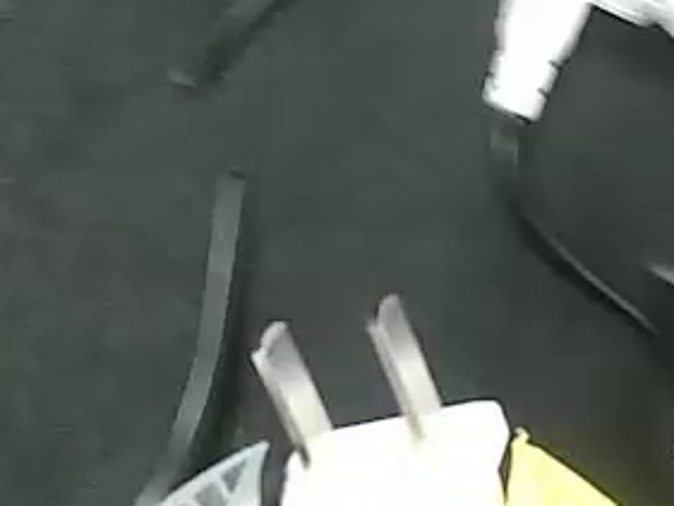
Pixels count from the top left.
Prompt: depth from camera for the surface at column 145, row 236
Report lengths in millimetres.
Response: Around 273 millimeters.

Prompt: Determine the distance from the surface at column 344, row 154 to the surface at column 145, row 236. Report lengths in millimetres.
Response: roughly 55 millimeters

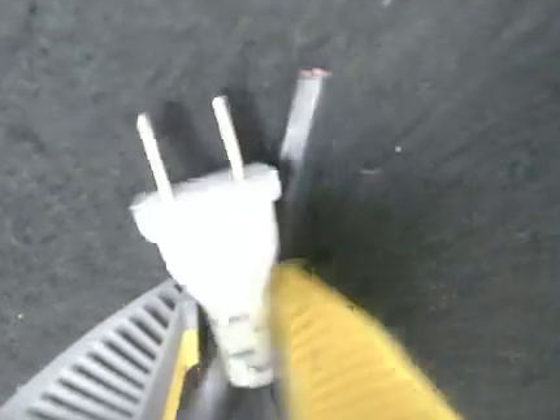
Prompt: depth from camera for the surface at column 72, row 27
Report lengths in millimetres.
Response: Around 94 millimeters.

Prompt: Determine the distance from the surface at column 72, row 27 to the surface at column 495, row 115. Report lengths in millimetres.
Response: roughly 73 millimeters

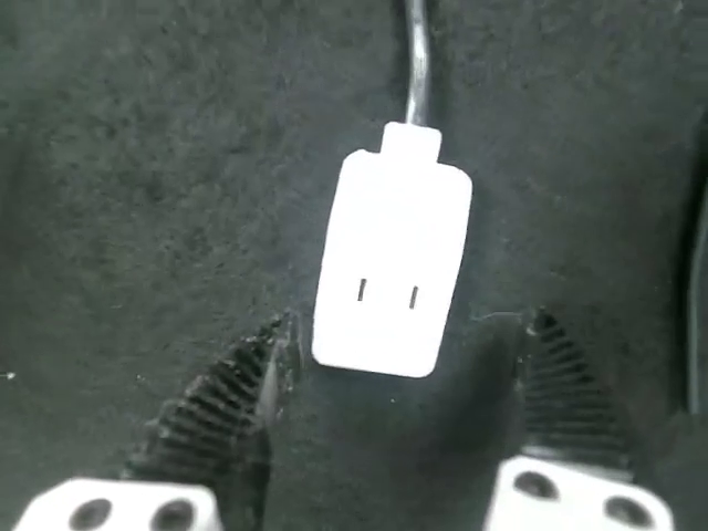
Prompt: depth from camera for the surface at column 113, row 337
Report lengths in millimetres.
Response: Around 137 millimeters.

Prompt: Determine the distance from the surface at column 185, row 448 to the surface at column 610, row 123. Report lengths in millimetres.
Response: roughly 122 millimeters

